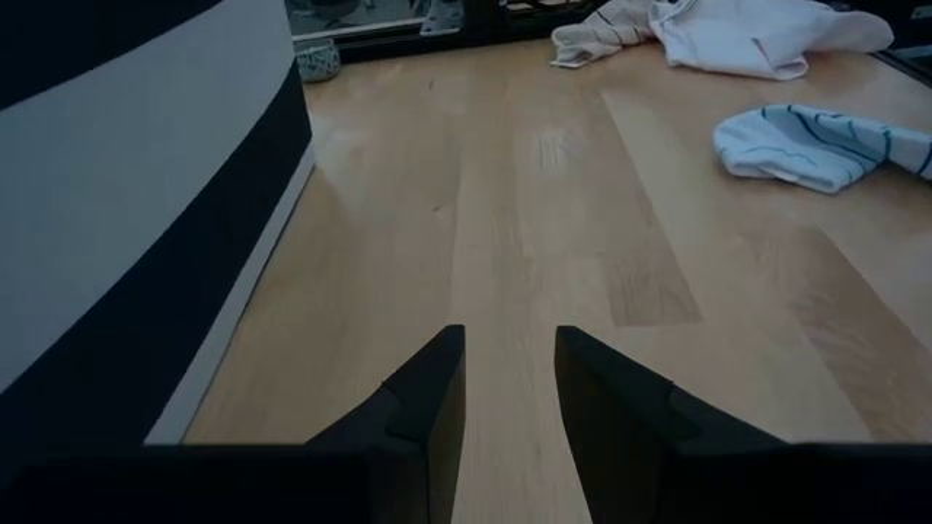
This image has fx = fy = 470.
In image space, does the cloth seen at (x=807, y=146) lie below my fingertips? No.
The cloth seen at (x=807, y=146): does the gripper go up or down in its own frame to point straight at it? It's up.
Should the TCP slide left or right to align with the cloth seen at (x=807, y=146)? Going by the photo, right.
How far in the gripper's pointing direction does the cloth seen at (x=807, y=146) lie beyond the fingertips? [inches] It's 8.6 inches.
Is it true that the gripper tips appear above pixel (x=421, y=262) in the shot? No.
